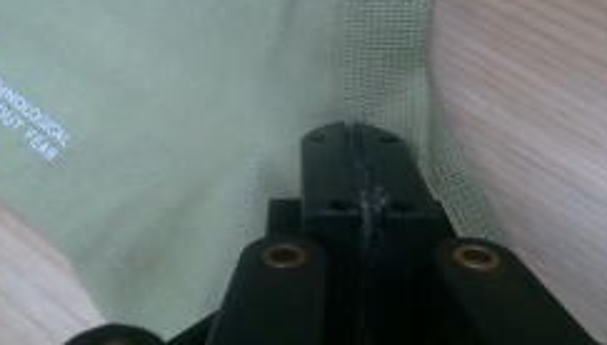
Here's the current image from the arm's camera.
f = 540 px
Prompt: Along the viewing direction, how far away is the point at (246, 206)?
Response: 9.6 cm

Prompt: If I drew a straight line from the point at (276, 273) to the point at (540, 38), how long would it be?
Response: 8.7 cm

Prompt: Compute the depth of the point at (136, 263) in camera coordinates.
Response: 11.6 cm

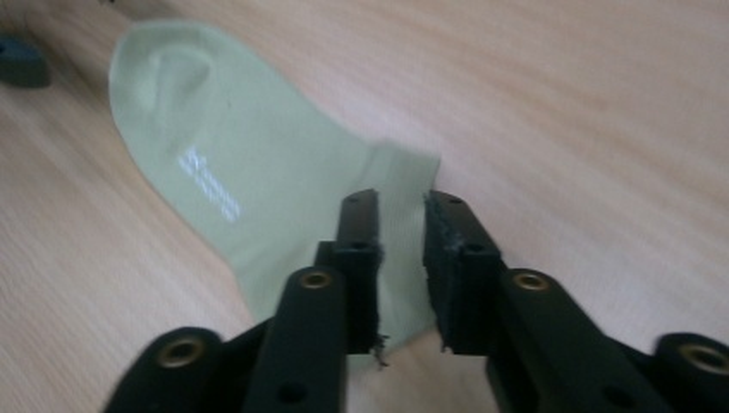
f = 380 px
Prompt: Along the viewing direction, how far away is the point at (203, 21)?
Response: 20.6 cm

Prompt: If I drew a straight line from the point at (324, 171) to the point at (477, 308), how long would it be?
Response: 10.0 cm

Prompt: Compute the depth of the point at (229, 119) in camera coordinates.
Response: 17.6 cm

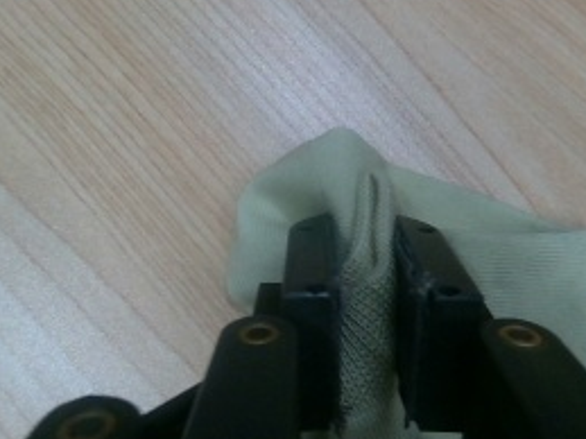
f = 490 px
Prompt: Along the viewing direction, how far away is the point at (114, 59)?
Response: 12.6 cm

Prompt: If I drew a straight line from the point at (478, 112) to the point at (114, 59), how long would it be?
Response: 9.3 cm

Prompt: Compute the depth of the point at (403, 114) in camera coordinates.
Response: 12.4 cm

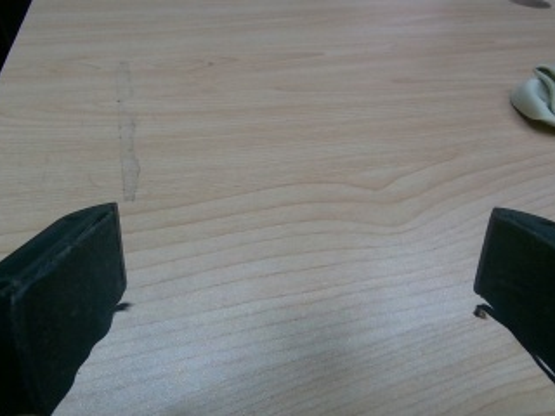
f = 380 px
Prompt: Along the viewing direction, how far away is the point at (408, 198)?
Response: 19.0 cm

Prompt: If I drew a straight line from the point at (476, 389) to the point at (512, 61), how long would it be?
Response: 30.9 cm

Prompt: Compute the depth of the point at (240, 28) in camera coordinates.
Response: 34.4 cm

